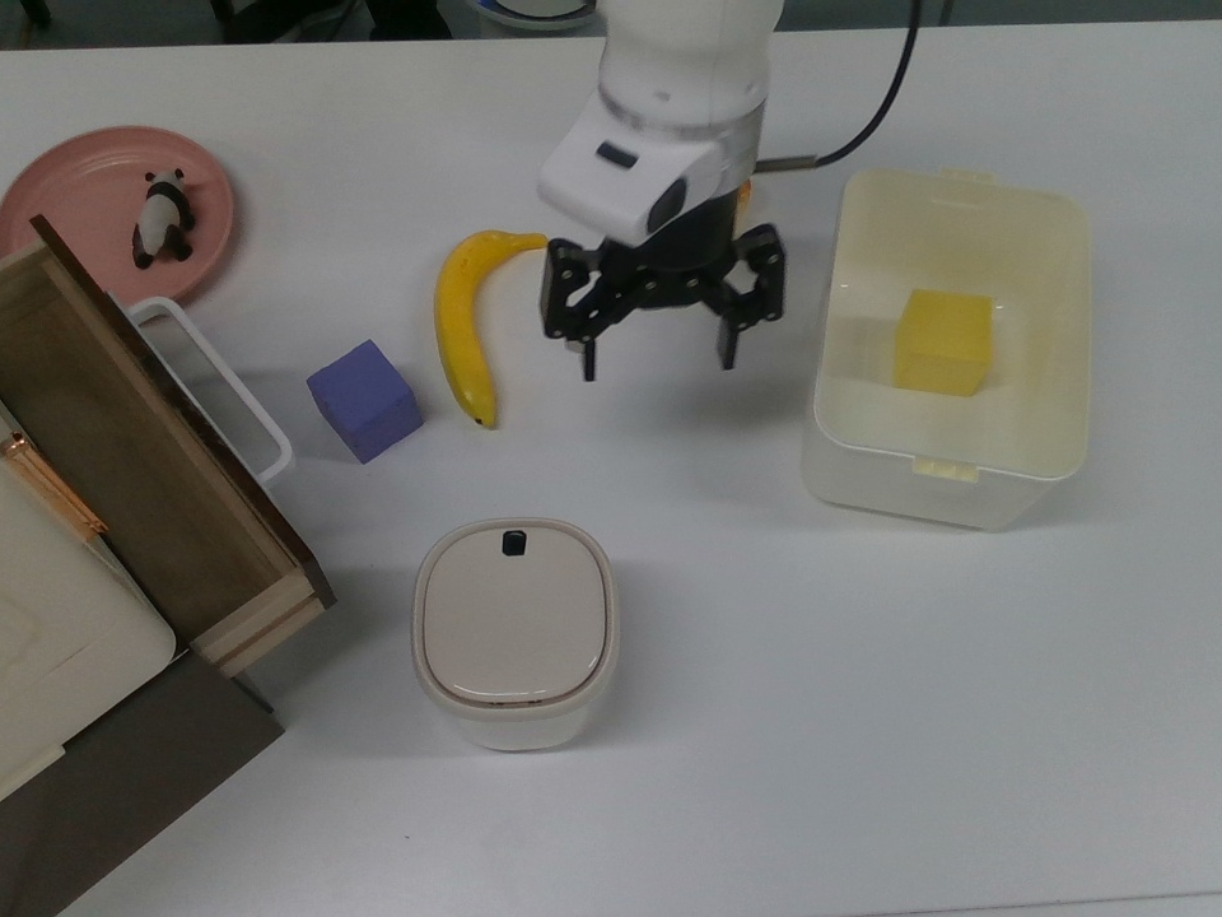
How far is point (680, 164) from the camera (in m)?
0.552
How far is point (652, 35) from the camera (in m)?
0.522
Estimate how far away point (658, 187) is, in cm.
54.8
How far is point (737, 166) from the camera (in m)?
0.586
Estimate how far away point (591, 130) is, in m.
0.566
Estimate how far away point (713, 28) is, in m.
0.514
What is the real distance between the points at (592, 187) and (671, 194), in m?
0.039
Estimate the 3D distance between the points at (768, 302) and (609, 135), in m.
0.182
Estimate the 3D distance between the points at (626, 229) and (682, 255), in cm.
8.1
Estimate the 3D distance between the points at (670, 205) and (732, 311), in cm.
15.1
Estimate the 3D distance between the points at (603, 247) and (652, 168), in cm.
12.0
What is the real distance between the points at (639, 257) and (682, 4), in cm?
15.8
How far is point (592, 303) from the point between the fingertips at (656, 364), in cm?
6.8
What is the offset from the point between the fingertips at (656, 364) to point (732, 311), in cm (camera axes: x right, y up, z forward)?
4.7, 3.0, -4.3
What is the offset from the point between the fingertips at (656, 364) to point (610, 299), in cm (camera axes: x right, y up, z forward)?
-2.9, 3.5, -5.4
